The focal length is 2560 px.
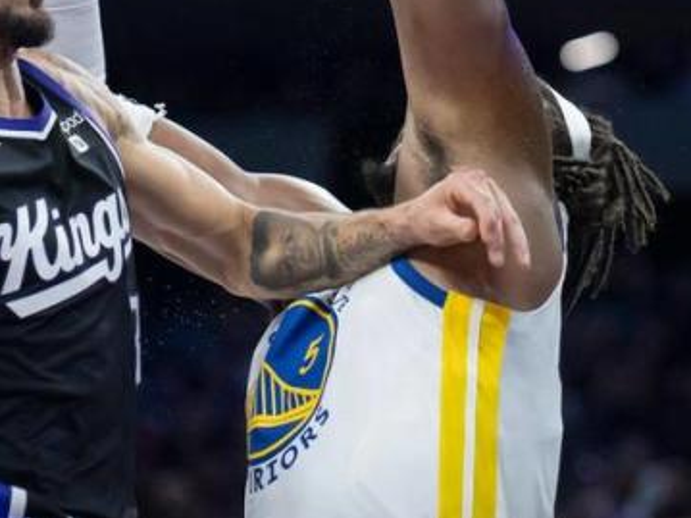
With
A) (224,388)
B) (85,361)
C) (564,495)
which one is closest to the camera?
(85,361)

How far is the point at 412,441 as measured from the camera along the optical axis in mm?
4011

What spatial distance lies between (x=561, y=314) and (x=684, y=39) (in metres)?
15.1

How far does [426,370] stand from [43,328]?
61 cm

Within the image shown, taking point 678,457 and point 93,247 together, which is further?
point 678,457

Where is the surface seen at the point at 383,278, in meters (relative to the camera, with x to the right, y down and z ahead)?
(0.06, 0.03, 4.16)

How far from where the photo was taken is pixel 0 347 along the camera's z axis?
3.89 m

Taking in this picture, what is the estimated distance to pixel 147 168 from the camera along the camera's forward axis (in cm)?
441

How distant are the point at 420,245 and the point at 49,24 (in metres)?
0.70

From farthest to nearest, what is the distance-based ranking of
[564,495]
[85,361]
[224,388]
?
1. [224,388]
2. [564,495]
3. [85,361]

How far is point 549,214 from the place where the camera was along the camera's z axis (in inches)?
162

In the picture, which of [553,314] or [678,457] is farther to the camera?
[678,457]

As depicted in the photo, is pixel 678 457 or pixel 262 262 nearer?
pixel 262 262

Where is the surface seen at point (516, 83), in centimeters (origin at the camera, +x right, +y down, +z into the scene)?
(27, -28, 406)

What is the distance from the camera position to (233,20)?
60.4ft

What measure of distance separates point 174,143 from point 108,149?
0.52 meters

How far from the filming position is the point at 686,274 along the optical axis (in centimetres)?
1667

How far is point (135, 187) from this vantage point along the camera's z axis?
441 cm

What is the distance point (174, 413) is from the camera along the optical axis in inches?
606

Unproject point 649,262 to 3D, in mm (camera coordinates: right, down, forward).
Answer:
(2095, 26, 17625)

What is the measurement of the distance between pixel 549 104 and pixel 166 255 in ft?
2.47

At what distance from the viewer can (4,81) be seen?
4.11 m

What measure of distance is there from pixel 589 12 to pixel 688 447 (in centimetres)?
532
